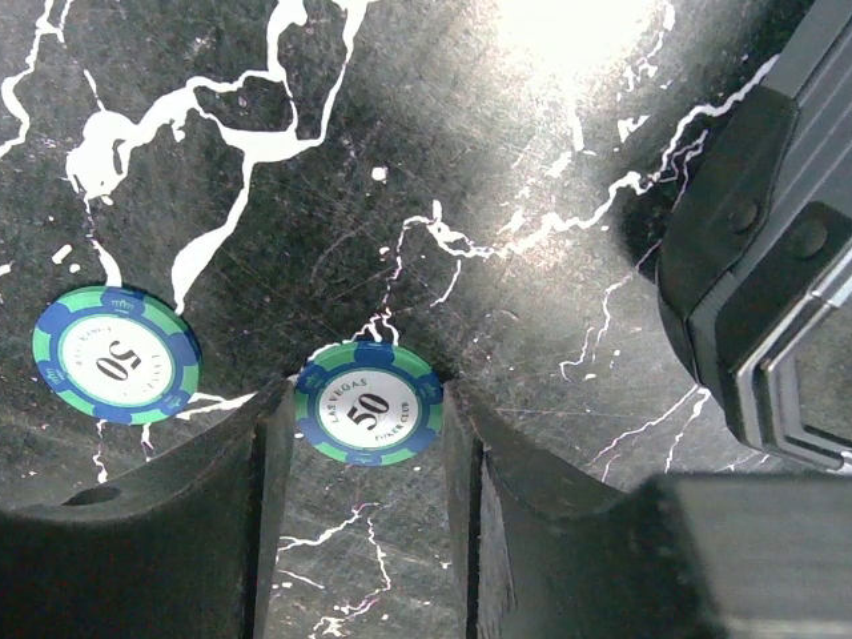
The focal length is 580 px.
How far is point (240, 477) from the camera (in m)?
0.09
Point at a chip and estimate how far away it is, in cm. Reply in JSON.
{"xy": [116, 353], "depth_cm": 14.2}
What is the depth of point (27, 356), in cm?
14.6
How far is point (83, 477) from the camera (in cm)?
16.9
